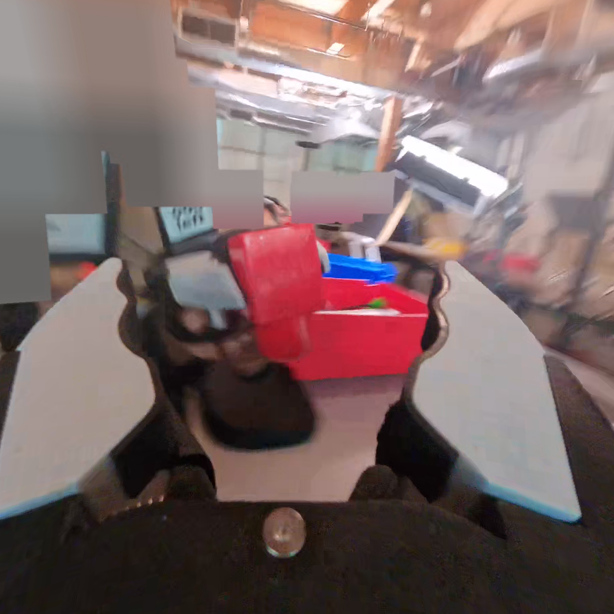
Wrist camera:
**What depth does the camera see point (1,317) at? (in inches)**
about 12.4 inches

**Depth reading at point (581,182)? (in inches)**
about 190.2 inches

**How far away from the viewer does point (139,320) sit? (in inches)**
about 13.5 inches

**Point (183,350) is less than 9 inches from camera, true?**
no

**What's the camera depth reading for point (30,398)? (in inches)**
about 2.8 inches

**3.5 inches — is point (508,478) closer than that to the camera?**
yes

